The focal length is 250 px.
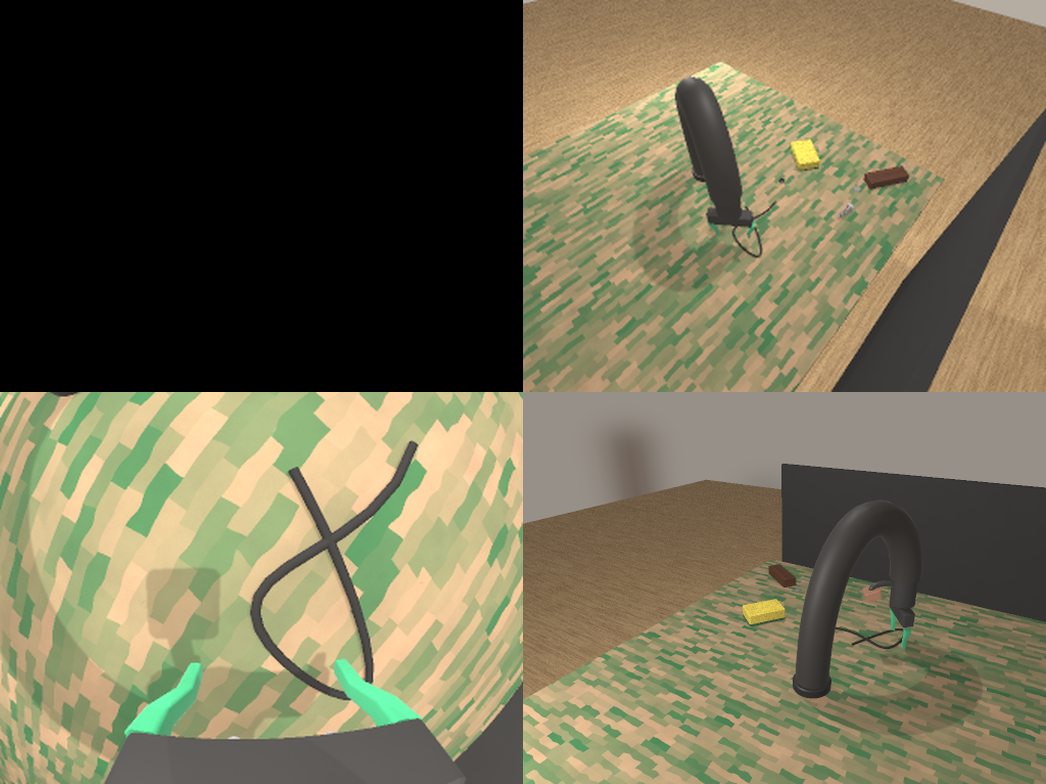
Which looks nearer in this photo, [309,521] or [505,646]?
[309,521]

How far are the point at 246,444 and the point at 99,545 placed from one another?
0.117 m

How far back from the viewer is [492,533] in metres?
0.156

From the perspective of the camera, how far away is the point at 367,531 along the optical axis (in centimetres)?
15.4

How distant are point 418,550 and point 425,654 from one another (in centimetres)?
9.1

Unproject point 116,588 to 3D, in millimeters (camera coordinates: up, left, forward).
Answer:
(1, 101, 156)

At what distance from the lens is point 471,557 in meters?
0.160

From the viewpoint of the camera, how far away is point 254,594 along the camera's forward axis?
0.513ft

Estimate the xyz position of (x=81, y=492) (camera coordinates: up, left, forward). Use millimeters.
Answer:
(69, 126, 138)

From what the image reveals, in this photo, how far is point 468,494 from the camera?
0.484ft

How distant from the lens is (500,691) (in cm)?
20.5

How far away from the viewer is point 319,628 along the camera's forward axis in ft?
0.553

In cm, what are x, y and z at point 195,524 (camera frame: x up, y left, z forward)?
(3.9, 4.0, 14.9)

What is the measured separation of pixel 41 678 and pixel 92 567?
14.5cm

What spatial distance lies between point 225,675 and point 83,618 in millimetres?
120

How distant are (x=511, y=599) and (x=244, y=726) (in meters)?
0.298

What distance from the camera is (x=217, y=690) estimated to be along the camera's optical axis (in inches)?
6.98

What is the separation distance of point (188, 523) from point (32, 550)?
0.141 metres

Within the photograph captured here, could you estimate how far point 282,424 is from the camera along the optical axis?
0.444 feet

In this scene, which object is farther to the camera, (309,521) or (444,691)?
(444,691)
